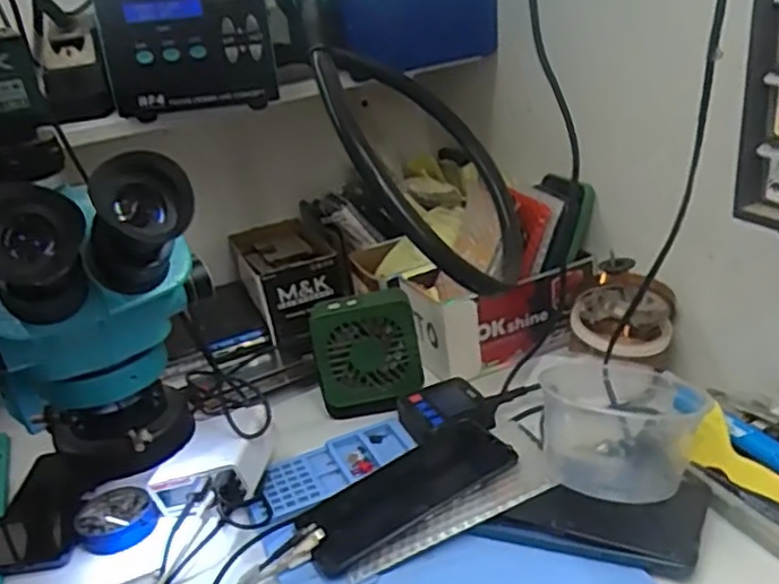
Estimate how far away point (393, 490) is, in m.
0.559
